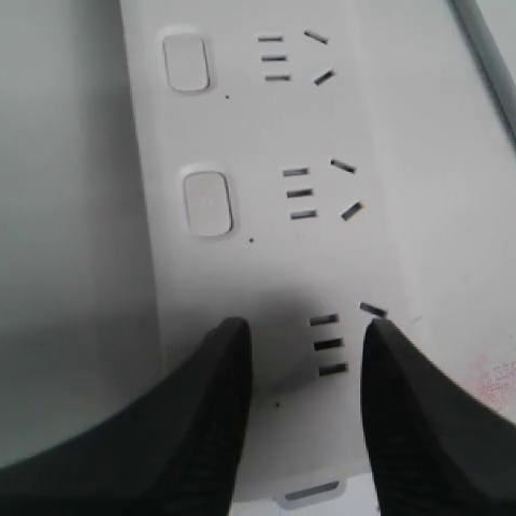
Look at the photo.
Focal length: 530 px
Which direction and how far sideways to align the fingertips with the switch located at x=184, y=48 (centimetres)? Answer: Left by 3.6 centimetres.
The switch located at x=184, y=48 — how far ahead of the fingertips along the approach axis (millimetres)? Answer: 69 millimetres.
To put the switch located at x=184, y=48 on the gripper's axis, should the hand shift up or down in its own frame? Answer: Up.
